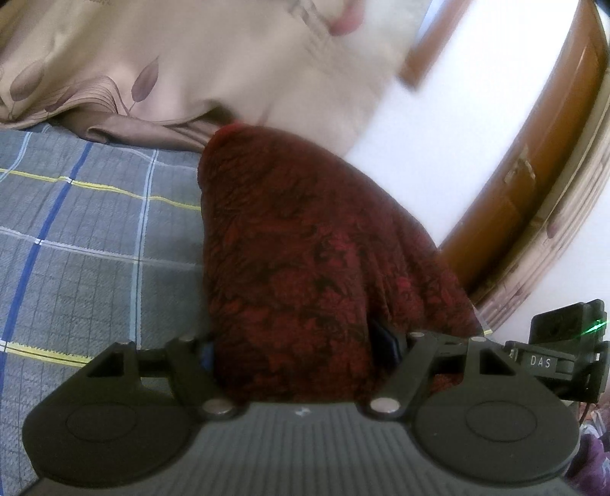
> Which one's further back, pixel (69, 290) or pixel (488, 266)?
From the camera's viewpoint, the farther of pixel (69, 290) and pixel (488, 266) is pixel (488, 266).
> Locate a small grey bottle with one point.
I don't see the small grey bottle anywhere in the frame.
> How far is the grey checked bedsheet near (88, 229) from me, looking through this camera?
In camera coordinates, the grey checked bedsheet near (88, 229) has a depth of 194 mm.
